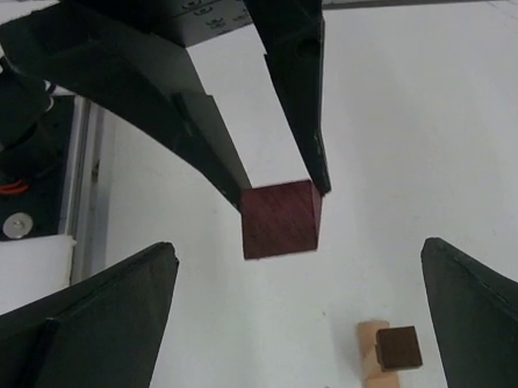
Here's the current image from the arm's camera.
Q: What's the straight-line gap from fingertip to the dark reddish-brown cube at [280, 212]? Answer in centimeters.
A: 3.4
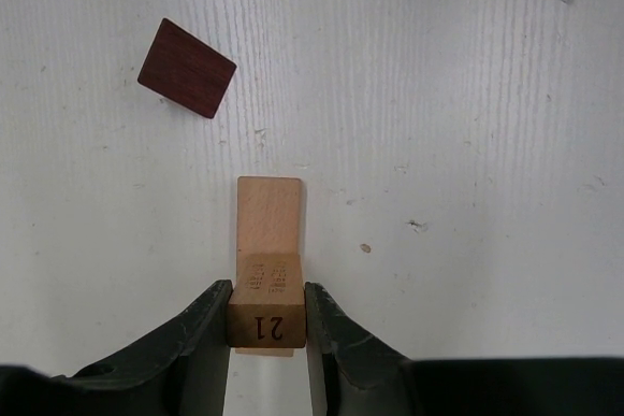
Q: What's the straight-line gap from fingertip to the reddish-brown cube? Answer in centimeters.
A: 11.2
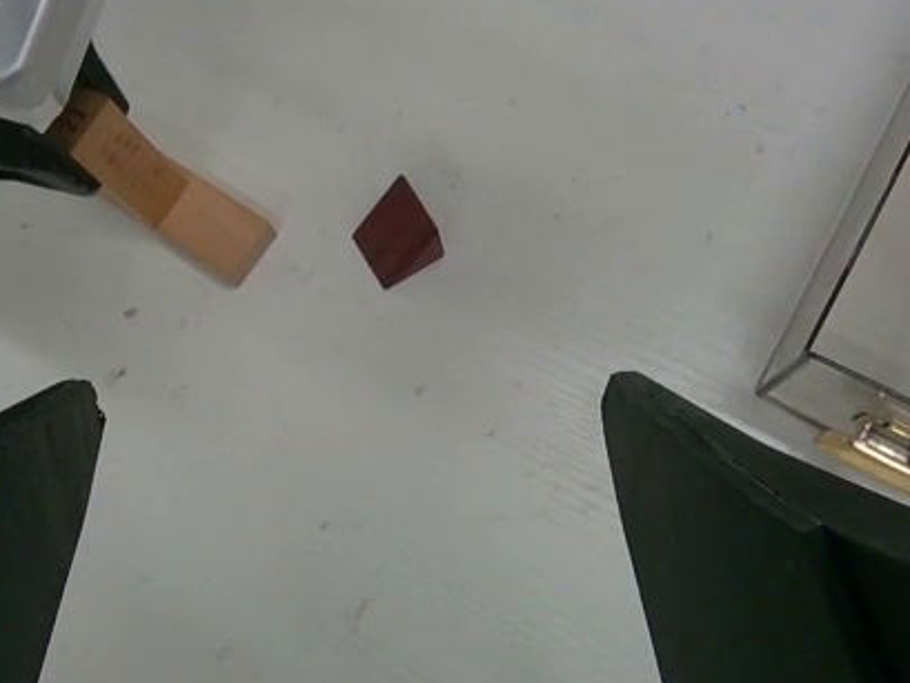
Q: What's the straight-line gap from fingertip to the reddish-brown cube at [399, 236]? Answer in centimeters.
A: 20.6
